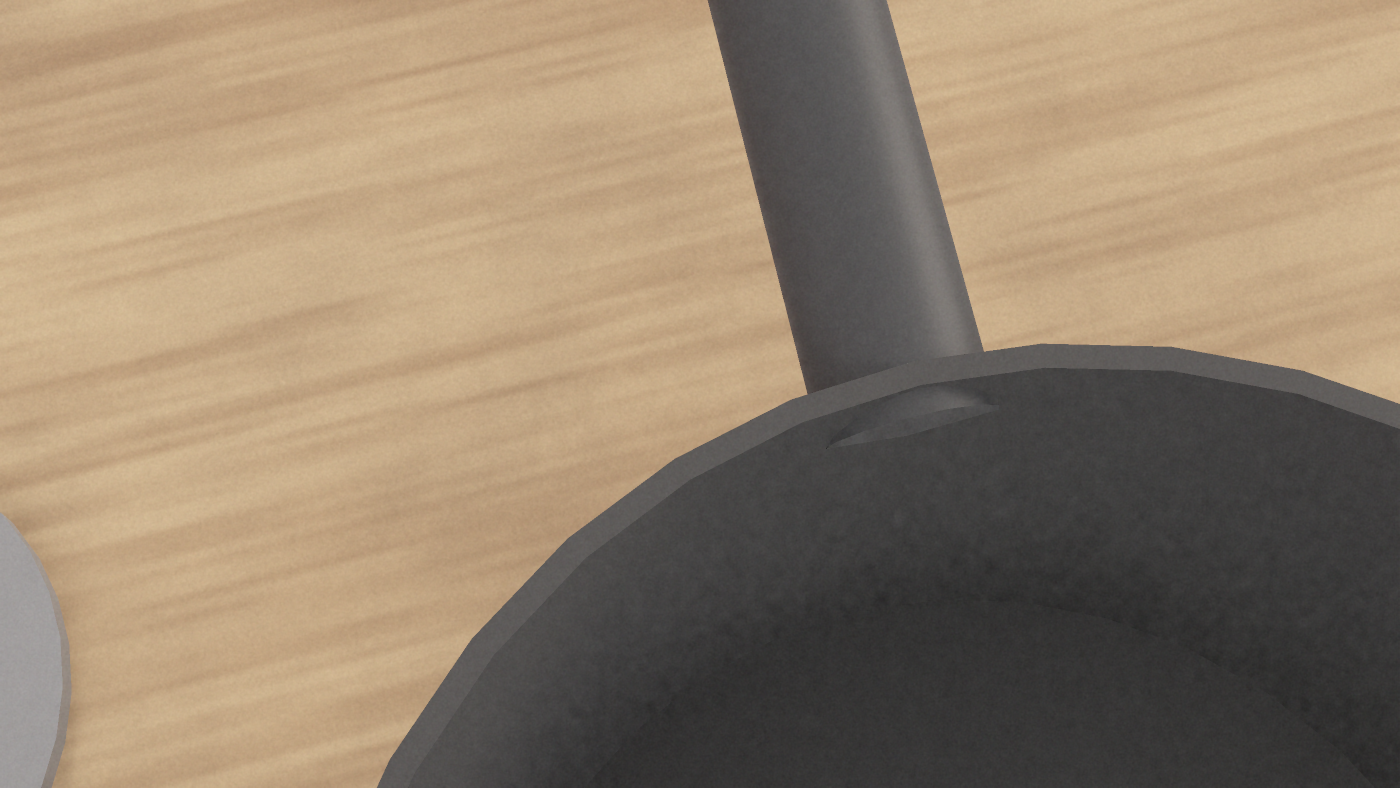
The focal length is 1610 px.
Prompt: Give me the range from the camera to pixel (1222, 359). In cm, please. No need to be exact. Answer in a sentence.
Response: It's roughly 18 centimetres from the lens.

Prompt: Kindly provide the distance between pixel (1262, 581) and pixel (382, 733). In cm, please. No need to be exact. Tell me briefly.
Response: Somewhere around 14 centimetres.

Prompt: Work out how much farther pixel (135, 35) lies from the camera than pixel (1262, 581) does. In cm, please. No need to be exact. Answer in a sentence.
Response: Depth difference is 8 centimetres.

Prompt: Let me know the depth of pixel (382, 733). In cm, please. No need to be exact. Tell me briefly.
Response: Approximately 26 centimetres.

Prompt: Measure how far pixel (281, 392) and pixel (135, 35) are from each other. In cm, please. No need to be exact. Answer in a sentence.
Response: That's roughly 8 centimetres.

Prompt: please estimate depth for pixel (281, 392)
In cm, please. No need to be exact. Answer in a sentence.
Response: I'd estimate 28 centimetres.

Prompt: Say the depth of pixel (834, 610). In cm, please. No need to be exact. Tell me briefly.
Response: Approximately 26 centimetres.

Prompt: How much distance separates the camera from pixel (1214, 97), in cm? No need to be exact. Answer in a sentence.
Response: Pixel (1214, 97) sits about 31 centimetres away.

